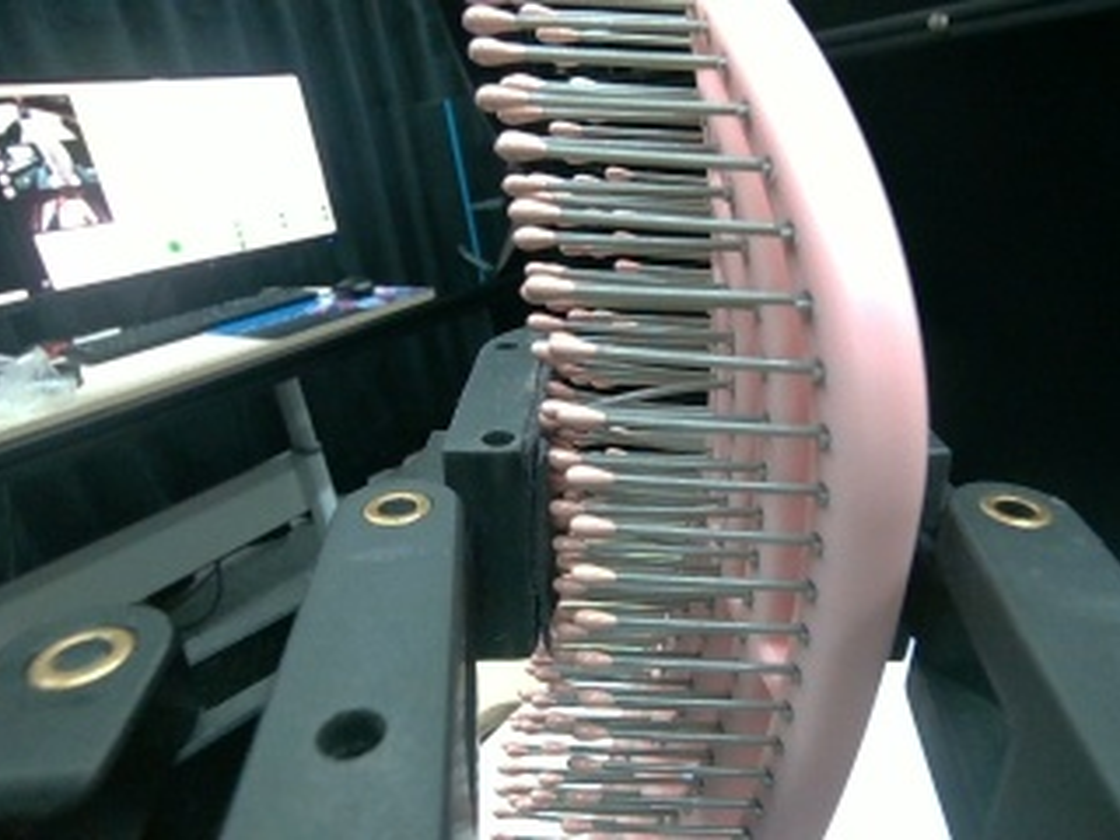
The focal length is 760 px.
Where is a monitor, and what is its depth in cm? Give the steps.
Pixel: (159, 173)
Edge pixels: (132, 83), (164, 266)
Size in pixels = √((164 - 132)² + (266 - 83)²) = 186 px
Real size ≈ 33.6 cm
Distance = focal length × real size / size in pixels = 760 × 33.6 / 186 = 137.3 cm
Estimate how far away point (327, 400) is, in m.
2.290
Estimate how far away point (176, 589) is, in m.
1.978
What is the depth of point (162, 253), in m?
1.476
